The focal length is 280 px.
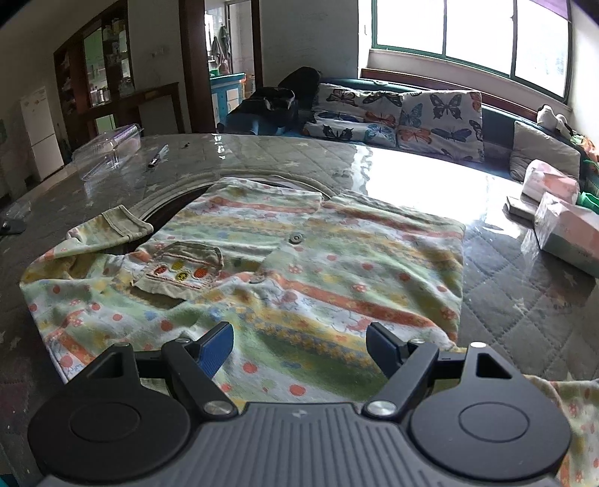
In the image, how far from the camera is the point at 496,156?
4.703ft

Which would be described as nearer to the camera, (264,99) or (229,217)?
(229,217)

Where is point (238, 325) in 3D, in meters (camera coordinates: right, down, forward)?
(-0.043, 0.045, 0.189)

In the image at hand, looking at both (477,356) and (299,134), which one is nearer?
(477,356)

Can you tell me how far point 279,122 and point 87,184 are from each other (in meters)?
1.227

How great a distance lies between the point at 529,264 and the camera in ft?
0.799

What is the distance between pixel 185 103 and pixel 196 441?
2981 millimetres

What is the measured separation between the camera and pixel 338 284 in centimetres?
22.8

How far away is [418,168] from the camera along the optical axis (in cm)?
43.6

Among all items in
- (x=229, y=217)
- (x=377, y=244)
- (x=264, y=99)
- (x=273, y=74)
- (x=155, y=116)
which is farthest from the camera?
(x=155, y=116)

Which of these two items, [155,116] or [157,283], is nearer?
[157,283]

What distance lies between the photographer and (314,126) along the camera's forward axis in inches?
63.39

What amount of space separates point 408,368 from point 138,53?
11.339 feet

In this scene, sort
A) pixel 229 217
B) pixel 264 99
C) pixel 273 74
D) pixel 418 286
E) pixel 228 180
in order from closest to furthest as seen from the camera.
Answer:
pixel 418 286, pixel 229 217, pixel 228 180, pixel 264 99, pixel 273 74

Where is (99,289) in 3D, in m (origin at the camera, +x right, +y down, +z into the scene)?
(-0.188, 0.027, 0.211)

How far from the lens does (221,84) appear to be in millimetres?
2806

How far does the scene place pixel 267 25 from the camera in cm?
159.5

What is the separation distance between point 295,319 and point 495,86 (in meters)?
2.767

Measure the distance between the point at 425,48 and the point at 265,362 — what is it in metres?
2.881

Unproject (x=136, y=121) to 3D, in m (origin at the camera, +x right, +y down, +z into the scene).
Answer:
(-1.863, -1.588, 2.508)

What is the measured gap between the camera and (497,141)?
1400 millimetres

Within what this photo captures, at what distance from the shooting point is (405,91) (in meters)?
1.533

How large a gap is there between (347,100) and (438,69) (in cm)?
112.1
